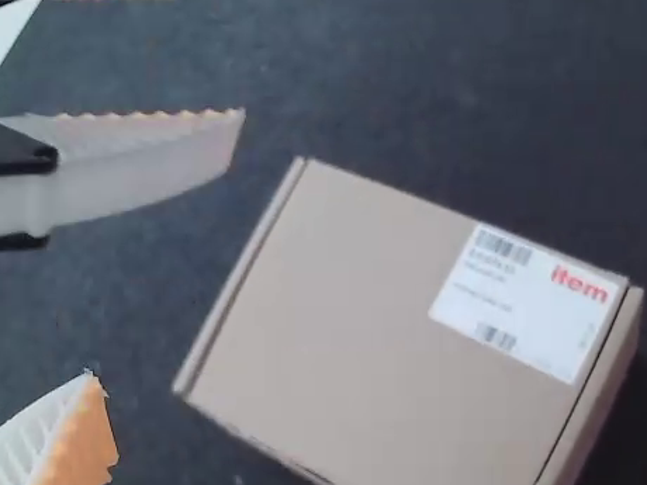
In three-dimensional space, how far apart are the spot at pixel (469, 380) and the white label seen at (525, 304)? Around 3.8 cm.
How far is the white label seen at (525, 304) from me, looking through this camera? Around 30.2 cm.
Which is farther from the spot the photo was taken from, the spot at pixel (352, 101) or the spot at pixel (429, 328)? The spot at pixel (352, 101).
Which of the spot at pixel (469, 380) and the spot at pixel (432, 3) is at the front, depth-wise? The spot at pixel (469, 380).
